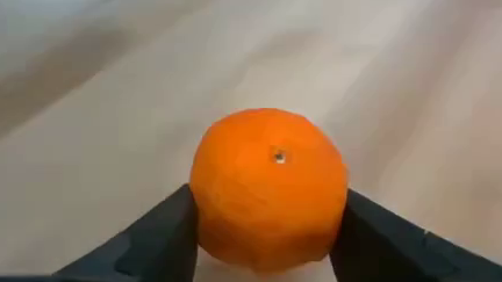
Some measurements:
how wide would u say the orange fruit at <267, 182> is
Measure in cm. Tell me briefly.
The real width of the orange fruit at <267, 182> is roughly 3.7 cm.

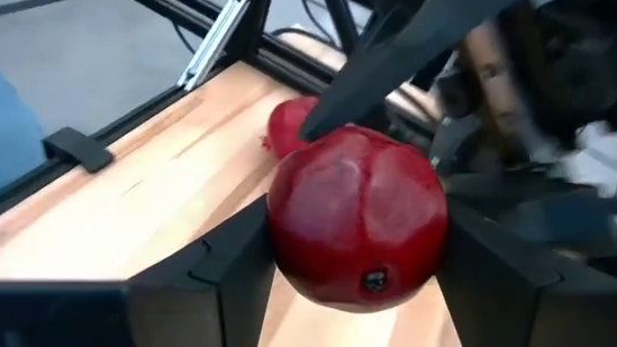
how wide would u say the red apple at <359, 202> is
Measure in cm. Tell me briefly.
The real width of the red apple at <359, 202> is roughly 4.2 cm.

